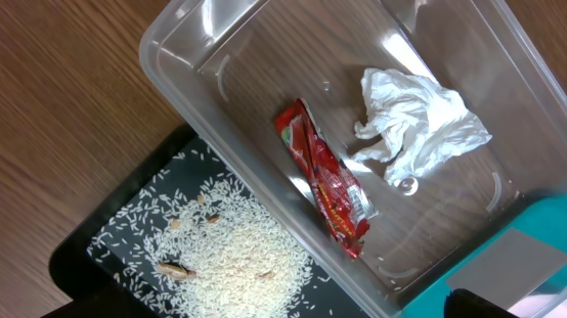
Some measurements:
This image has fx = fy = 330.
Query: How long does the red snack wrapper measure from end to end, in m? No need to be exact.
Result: about 0.13 metres
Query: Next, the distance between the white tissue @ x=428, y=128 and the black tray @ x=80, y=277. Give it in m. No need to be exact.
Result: about 0.32 metres
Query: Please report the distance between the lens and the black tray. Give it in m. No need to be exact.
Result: about 0.29 metres
